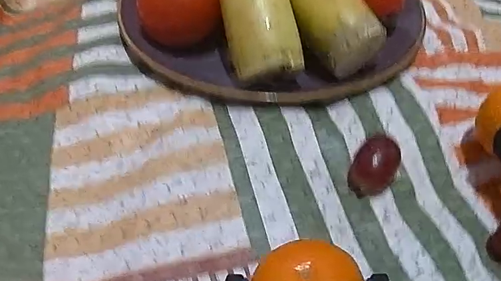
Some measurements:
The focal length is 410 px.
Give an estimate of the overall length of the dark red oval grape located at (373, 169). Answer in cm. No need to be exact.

About 3 cm

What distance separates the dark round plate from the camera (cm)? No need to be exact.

About 19 cm

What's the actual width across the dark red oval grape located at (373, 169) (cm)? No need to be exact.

About 2 cm

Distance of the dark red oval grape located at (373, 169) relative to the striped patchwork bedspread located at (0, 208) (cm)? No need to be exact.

About 16 cm

